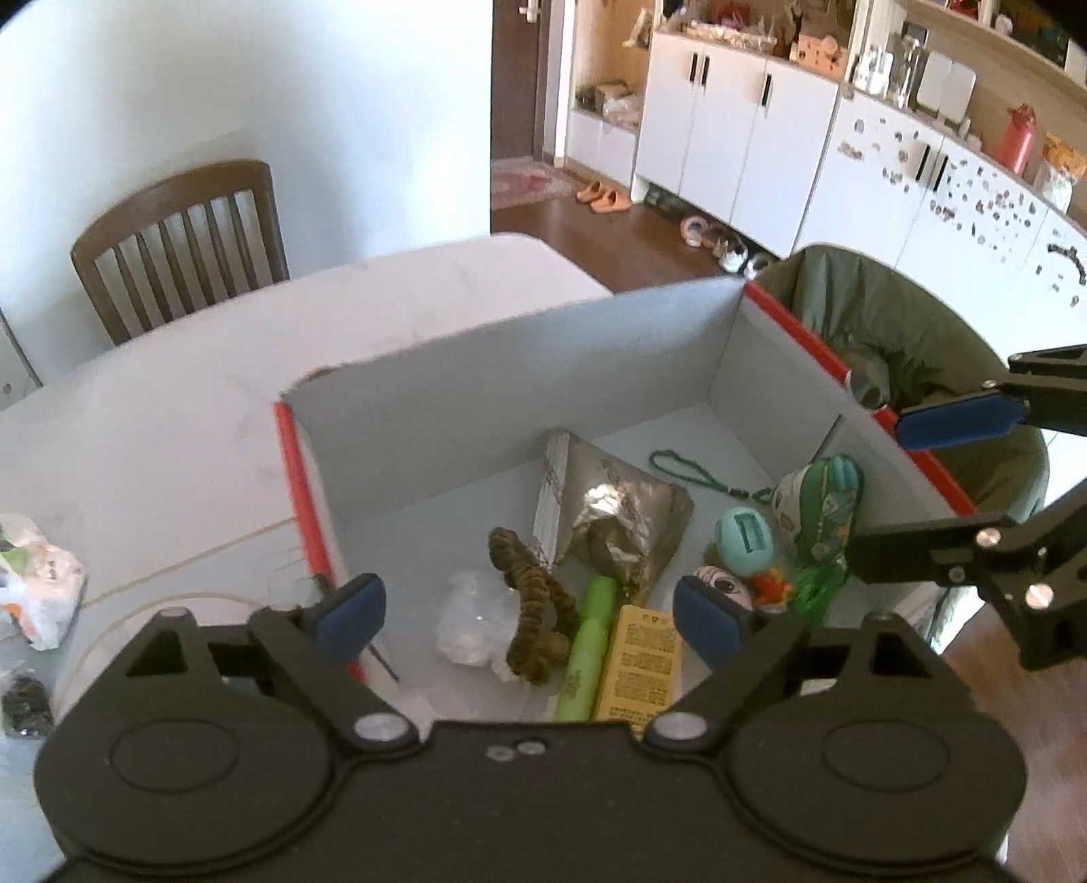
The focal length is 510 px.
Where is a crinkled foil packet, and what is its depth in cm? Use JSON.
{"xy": [605, 513], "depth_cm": 24.9}
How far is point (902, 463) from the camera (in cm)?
22.0
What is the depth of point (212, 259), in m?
0.854
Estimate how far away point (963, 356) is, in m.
0.448
